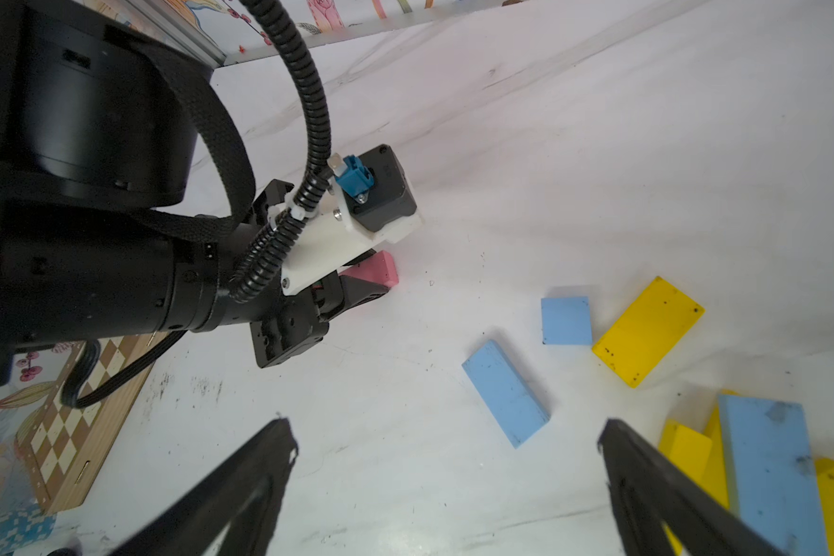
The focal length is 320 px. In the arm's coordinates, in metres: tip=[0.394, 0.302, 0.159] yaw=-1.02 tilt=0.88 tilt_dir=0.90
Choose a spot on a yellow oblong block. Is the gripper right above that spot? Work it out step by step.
Yellow oblong block: at (647, 331)
Where the gripper would land: (519, 412)
Offset right in the picture ≈ 0.081 m
Offset up in the picture ≈ 0.045 m
Picture right, in the arm's axes = (cos(yaw), sin(yaw)) = (cos(-1.02), sin(-1.02)) = (0.523, -0.852)
Picture up, in the arm's axes = (-sin(yaw), cos(yaw)) = (0.852, 0.523)
Move = offset right * picture right + offset up * picture up = 0.081 * (0.523, -0.852) + 0.045 * (0.852, 0.523) = (0.081, -0.045) m
Goal = tip + move = (0.394, 0.302) + (0.081, -0.045) = (0.475, 0.257) m
Distance to move = sqrt(0.081^2 + (-0.045)^2) = 0.093 m
Lined up (within 0.02 m)? 0.093 >= 0.02, so no
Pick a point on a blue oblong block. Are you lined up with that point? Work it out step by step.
Blue oblong block: at (505, 392)
Where the gripper would land: (519, 412)
Offset right in the picture ≈ -0.009 m
Offset up in the picture ≈ 0.012 m
Picture right, in the arm's axes = (cos(yaw), sin(yaw)) = (cos(-1.02), sin(-1.02)) = (0.523, -0.852)
Picture up, in the arm's axes = (-sin(yaw), cos(yaw)) = (0.852, 0.523)
Move = offset right * picture right + offset up * picture up = -0.009 * (0.523, -0.852) + 0.012 * (0.852, 0.523) = (0.006, 0.014) m
Goal = tip + move = (0.394, 0.302) + (0.006, 0.014) = (0.400, 0.316) m
Distance to move = sqrt(0.006^2 + 0.014^2) = 0.015 m
Lined up (within 0.02 m)? 0.015 < 0.02, so yes
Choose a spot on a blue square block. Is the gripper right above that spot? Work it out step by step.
Blue square block: at (566, 320)
Where the gripper would land: (519, 412)
Offset right in the picture ≈ 0.035 m
Offset up in the picture ≈ 0.055 m
Picture right, in the arm's axes = (cos(yaw), sin(yaw)) = (cos(-1.02), sin(-1.02)) = (0.523, -0.852)
Picture up, in the arm's axes = (-sin(yaw), cos(yaw)) = (0.852, 0.523)
Move = offset right * picture right + offset up * picture up = 0.035 * (0.523, -0.852) + 0.055 * (0.852, 0.523) = (0.065, -0.001) m
Goal = tip + move = (0.394, 0.302) + (0.065, -0.001) = (0.459, 0.301) m
Distance to move = sqrt(0.065^2 + (-0.001)^2) = 0.065 m
Lined up (within 0.02 m)? 0.065 >= 0.02, so no
